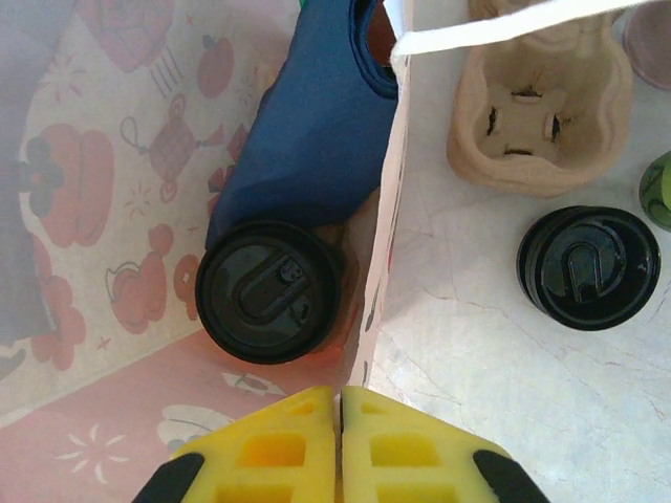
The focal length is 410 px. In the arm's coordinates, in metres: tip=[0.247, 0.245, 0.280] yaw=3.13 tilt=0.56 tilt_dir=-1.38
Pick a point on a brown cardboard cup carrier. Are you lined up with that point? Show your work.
Brown cardboard cup carrier: at (519, 114)
Going straight down, the gripper lands at: (374, 320)
Offset right in the picture ≈ 0.113 m
Offset up in the picture ≈ 0.156 m
Picture right, in the arm's axes = (cos(yaw), sin(yaw)) = (cos(3.13), sin(3.13)) = (-1.000, 0.012)
Picture up, in the arm's axes = (-sin(yaw), cos(yaw)) = (-0.012, -1.000)
Move = offset right × picture right + offset up × picture up = 0.113 × (-1.000, 0.012) + 0.156 × (-0.012, -1.000) = (-0.115, -0.155) m
Goal = tip + move = (0.247, 0.245) + (-0.115, -0.155) = (0.132, 0.090) m
Distance to move = √((-0.115)² + (-0.155)²) = 0.193 m
Lined up (within 0.02 m)? 0.193 ≥ 0.02, so no
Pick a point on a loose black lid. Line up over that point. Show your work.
Loose black lid: at (587, 266)
Going straight down, the gripper lands at: (374, 320)
Offset right in the picture ≈ 0.163 m
Offset up in the picture ≈ 0.042 m
Picture right, in the arm's axes = (cos(yaw), sin(yaw)) = (cos(3.13), sin(3.13)) = (-1.000, 0.012)
Picture up, in the arm's axes = (-sin(yaw), cos(yaw)) = (-0.012, -1.000)
Move = offset right × picture right + offset up × picture up = 0.163 × (-1.000, 0.012) + 0.042 × (-0.012, -1.000) = (-0.164, -0.040) m
Goal = tip + move = (0.247, 0.245) + (-0.164, -0.040) = (0.083, 0.205) m
Distance to move = √((-0.164)² + (-0.040)²) = 0.169 m
Lined up before the move (within 0.02 m)? 0.169 ≥ 0.02, so no
